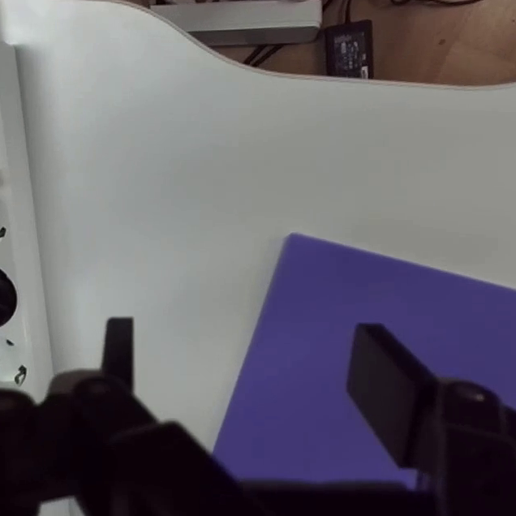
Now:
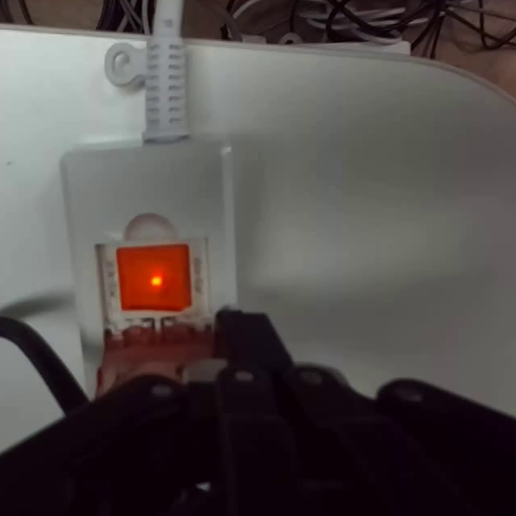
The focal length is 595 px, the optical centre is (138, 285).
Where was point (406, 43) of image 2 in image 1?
[317, 0]
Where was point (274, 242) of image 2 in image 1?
[44, 121]
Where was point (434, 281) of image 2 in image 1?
[147, 145]
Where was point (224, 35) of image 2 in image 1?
out of view
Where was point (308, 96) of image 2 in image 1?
[52, 23]
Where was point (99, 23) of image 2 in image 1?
out of view
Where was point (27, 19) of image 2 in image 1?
out of view
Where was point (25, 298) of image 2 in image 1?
out of view
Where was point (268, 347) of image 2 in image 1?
on the gripper
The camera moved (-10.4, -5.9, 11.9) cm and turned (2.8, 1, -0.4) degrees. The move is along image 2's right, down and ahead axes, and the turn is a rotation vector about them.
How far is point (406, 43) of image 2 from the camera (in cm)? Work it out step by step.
Same point in image 1: (317, 0)
Lens distortion: small
Without the rotation = (317, 0) rotated by (-2.8, -1, 0.4) degrees = (304, 37)
Disparity in x = 304 - 406 = -102 px
Pixels from centre = 304 - 138 = 166 px
Depth = (focal length * move right - pixels from centre * move ahead) / disparity = (595 * (-10.4) - 166 * 11.9) / (-102) = (-6188 - 1975.4) / (-102) = -8163.4 / (-102) = 80.0 cm
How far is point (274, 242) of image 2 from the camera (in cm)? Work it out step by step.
Same point in image 1: (44, 121)
Lens distortion: small
Without the rotation = (44, 121) rotated by (-2.8, -1, 0.4) degrees = (36, 151)
Disparity in x = 36 - 274 = -238 px
Pixels from centre = 36 - 138 = -102 px
Depth = (focal length * move right - pixels from centre * move ahead) / disparity = (595 * (-10.4) - (-102) * 11.9) / (-238) = (-6188 - (-1213.8)) / (-238) = -4974.2 / (-238) = 20.9 cm
